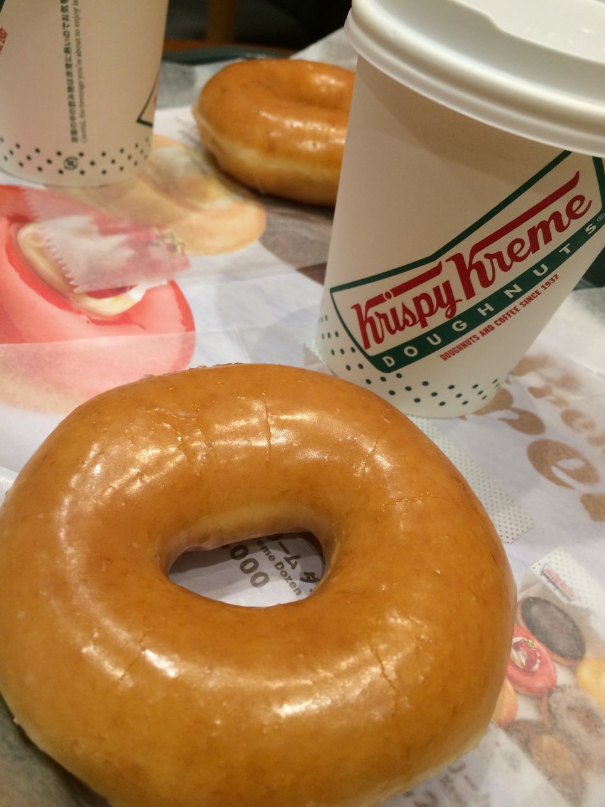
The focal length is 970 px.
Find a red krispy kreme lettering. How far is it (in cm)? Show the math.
Location: (469, 270)
Endpoints: (360, 335), (585, 197)
Size in the image = √((585 − 360)² + (335 − 197)²) = 264 px
Actual size ≈ 7.8 cm
Distance from the camera = focal length × actual size ÷ size in the image = 970 × 7.8 ÷ 264 = 28.7 cm
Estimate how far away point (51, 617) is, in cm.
23.1
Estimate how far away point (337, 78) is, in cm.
46.4
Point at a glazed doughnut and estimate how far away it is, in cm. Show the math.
Location: (278, 125)
Endpoints: (202, 88), (341, 156)
Size in the image = √((341 − 202)² + (156 − 88)²) = 155 px
Actual size ≈ 6.8 cm
Distance from the camera = focal length × actual size ÷ size in the image = 970 × 6.8 ÷ 155 = 42.6 cm
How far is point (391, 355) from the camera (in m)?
0.323
